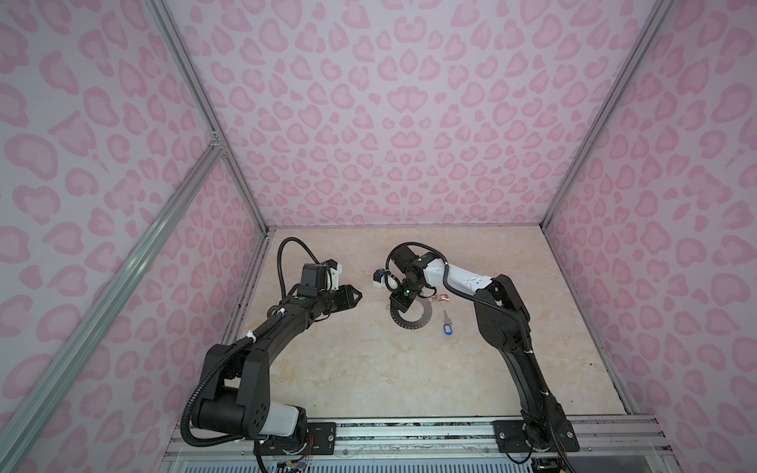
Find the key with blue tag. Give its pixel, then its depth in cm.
(448, 330), 92.6 cm
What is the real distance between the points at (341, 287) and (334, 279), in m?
0.04
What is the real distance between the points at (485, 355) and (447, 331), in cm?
13.0
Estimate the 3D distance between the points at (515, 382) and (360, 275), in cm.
60.8
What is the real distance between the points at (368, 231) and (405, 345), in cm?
50.1
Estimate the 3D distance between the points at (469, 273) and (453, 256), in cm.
46.1
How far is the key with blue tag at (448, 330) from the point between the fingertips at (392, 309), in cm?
19.1
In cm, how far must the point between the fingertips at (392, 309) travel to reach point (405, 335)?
9.5
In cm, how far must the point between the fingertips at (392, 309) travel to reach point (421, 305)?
10.3
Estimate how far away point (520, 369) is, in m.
0.62
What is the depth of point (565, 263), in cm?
114.6
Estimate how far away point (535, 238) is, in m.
1.21
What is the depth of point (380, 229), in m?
1.21
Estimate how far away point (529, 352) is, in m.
0.60
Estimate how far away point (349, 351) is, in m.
0.90
